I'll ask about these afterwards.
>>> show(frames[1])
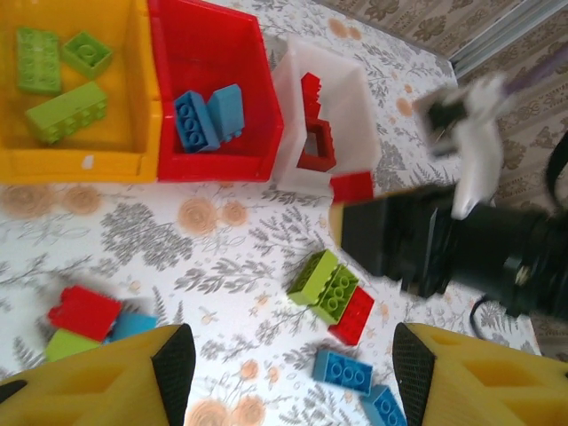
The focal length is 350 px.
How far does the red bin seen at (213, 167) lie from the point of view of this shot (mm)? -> roughly 342 mm
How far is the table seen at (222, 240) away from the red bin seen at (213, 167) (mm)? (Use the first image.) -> roughly 78 mm
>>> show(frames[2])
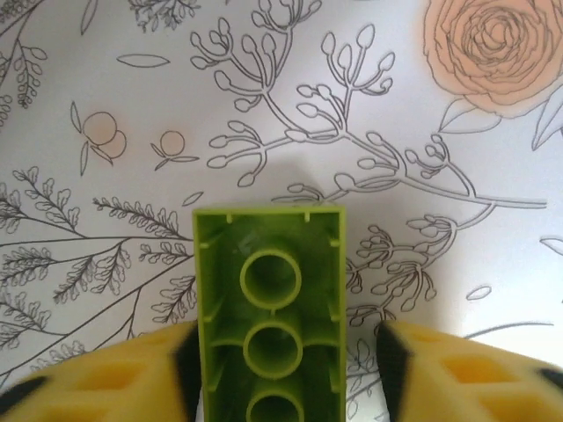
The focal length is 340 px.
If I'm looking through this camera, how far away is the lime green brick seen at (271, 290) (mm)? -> roughly 80 mm
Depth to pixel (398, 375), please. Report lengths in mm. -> roughly 75 mm
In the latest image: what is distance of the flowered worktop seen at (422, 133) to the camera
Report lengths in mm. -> roughly 89 mm
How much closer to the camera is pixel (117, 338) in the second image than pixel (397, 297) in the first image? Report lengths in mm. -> 371 mm
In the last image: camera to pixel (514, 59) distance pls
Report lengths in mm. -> roughly 87 mm
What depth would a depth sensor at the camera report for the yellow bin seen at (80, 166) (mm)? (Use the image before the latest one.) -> roughly 281 mm
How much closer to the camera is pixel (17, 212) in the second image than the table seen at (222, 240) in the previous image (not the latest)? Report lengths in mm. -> 270 mm
